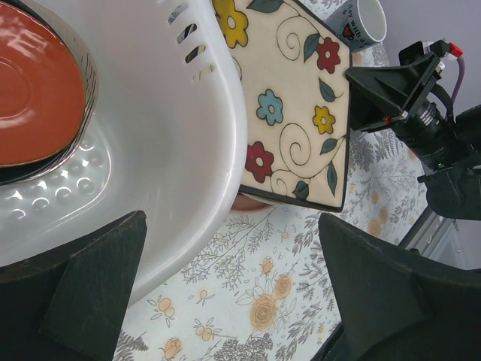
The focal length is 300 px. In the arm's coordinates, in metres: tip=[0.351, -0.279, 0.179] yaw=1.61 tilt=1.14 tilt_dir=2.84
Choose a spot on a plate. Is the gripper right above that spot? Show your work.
Plate: pixel (42, 94)
Spot straight below the gripper: (219, 219)
Gap right in the picture ~ -0.084 m
Gap up in the picture ~ 0.094 m
Picture right, in the arm's axes = (cos(yaw), sin(yaw)) = (cos(1.61), sin(1.61)) = (-0.039, 0.999)
Picture up, in the arm's axes = (-sin(yaw), cos(yaw)) = (-0.999, -0.039)
Move = gap right * picture right + gap up * picture up = -0.084 * (-0.039, 0.999) + 0.094 * (-0.999, -0.039) = (-0.091, -0.088) m
Target = tip + move = (0.351, -0.279) + (-0.091, -0.088) = (0.260, -0.367) m
Length of the move = sqrt((-0.091)**2 + (-0.088)**2) = 0.127 m
Lined up (within 0.02 m)? 0.127 >= 0.02, so no
